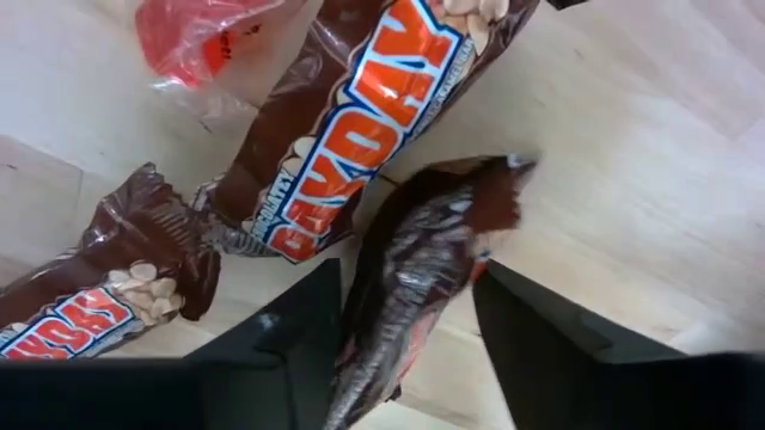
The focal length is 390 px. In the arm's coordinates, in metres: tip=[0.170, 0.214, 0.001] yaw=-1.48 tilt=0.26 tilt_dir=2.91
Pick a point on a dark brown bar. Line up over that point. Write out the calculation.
Dark brown bar: at (417, 287)
Where the gripper would land: (418, 279)
Error right in the image ≈ -0.001 m
Error up in the image ≈ 0.014 m (measured in the arm's xy plane; from this camera angle, the point appears below the landing spot)
Image right, in the arm's axes = (cos(yaw), sin(yaw)) = (cos(-1.48), sin(-1.48)) = (0.091, -0.996)
Image up, in the arm's axes = (-sin(yaw), cos(yaw)) = (0.996, 0.091)
Move = error right × image right + error up × image up = -0.001 × (0.091, -0.996) + 0.014 × (0.996, 0.091) = (0.014, 0.002) m
Target = tip + move = (0.170, 0.214) + (0.014, 0.002) = (0.184, 0.216) m
Length of the move = √(0.014² + 0.002²) = 0.014 m
Lined up already (within 0.02 m)? 0.014 < 0.02, so yes
